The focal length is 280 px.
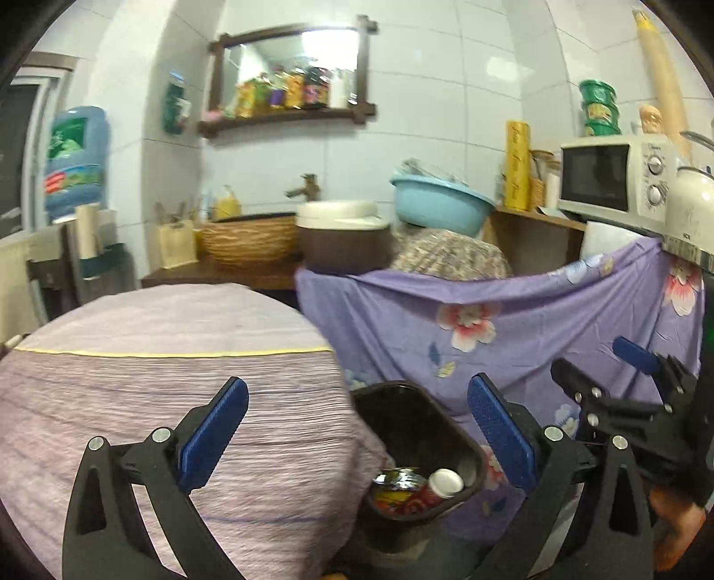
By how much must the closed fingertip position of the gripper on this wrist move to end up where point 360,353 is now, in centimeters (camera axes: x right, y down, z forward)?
(0.6, 10.6, 56.9)

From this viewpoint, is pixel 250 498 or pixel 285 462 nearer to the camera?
pixel 250 498

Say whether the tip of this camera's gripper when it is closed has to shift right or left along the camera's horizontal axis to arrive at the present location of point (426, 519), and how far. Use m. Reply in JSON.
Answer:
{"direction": "right", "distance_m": 0.092}

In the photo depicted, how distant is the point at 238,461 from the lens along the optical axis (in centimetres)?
19.7

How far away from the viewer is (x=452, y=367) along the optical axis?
59.4 cm

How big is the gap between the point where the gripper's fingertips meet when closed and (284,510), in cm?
14.3

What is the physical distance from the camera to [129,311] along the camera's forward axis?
44.6 cm

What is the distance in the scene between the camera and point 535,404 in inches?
19.33

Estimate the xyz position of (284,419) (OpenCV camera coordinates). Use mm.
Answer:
(-76, 124, 257)

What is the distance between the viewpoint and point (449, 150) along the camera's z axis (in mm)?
987

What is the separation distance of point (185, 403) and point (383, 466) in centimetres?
24.8

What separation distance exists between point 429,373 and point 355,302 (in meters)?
0.25

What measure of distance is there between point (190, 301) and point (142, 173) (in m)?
0.58

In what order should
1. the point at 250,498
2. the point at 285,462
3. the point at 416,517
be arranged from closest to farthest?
1. the point at 250,498
2. the point at 285,462
3. the point at 416,517

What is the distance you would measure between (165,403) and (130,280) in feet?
2.74

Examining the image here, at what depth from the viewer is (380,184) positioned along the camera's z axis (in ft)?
3.43

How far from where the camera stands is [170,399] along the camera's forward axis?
10.00 inches

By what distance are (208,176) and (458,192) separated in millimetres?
1040

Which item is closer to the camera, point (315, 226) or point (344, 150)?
point (315, 226)

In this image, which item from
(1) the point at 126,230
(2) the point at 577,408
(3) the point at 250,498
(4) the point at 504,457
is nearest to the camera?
(4) the point at 504,457

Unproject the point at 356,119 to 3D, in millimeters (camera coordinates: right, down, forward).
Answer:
(-6, -709, 917)

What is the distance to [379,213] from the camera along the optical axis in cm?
109.0

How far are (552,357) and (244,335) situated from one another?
57.7 centimetres

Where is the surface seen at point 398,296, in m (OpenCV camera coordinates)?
(0.097, -0.005, 0.654)

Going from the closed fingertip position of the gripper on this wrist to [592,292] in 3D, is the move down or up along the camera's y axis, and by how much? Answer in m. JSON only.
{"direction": "up", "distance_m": 0.048}

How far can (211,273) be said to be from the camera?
734 mm

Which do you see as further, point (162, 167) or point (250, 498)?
point (162, 167)
